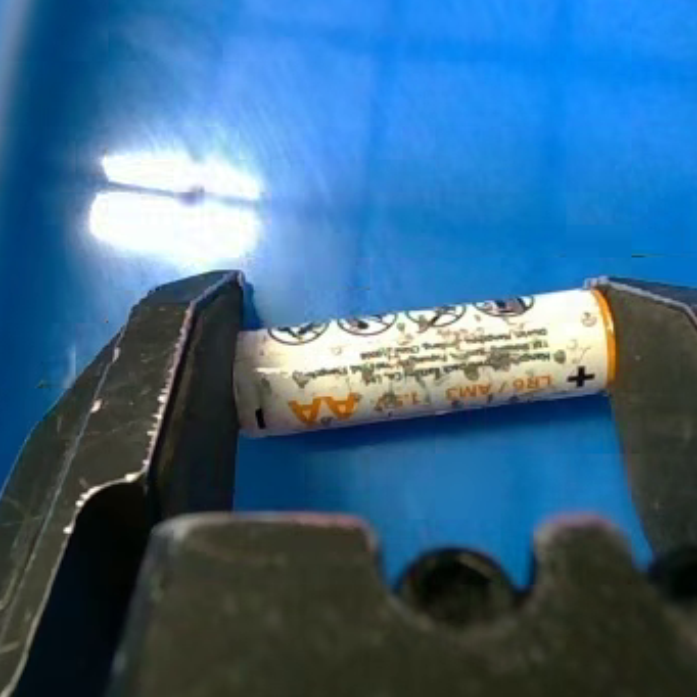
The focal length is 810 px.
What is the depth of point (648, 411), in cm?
9.4
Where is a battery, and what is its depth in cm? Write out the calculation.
Pixel: (514, 350)
Edge pixels: (417, 311), (430, 413)
Span in the image = √((430 - 417)² + (413 - 311)²) = 103 px
Actual span ≈ 1.3 cm
Depth = focal length × actual span / span in the image = 810 × 1.3 / 103 = 10.2 cm
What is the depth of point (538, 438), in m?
0.105
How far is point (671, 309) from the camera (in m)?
0.089
